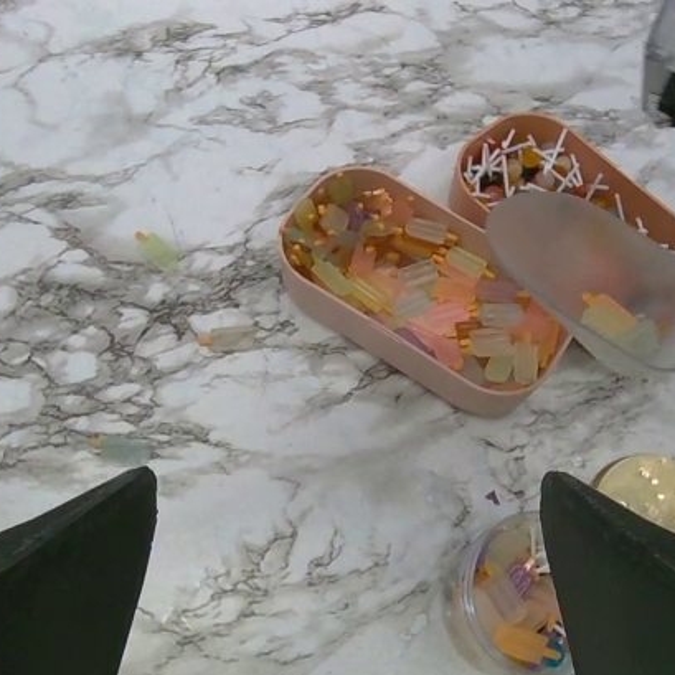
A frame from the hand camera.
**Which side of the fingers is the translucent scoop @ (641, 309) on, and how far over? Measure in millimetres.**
134 mm to the right

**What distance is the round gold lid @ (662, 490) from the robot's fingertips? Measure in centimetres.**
Roughly 31.0 cm

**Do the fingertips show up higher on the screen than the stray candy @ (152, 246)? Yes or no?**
No

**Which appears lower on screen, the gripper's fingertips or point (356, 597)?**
Point (356, 597)

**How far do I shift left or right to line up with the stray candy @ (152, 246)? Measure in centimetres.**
14.4 cm to the left

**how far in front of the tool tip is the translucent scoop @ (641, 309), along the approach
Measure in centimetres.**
Roughly 15.3 cm

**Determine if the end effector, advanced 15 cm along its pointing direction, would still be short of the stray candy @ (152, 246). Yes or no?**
Yes

